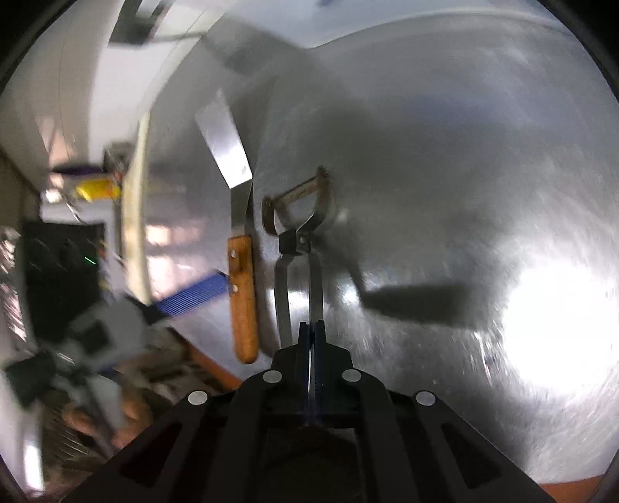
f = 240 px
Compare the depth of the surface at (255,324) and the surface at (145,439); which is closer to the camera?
The surface at (145,439)
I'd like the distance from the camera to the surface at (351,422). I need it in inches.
2.5 inches
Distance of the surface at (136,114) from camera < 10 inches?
No
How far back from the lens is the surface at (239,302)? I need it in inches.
7.5 inches
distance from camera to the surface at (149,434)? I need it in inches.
1.7 inches
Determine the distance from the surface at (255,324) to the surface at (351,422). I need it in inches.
5.8 inches
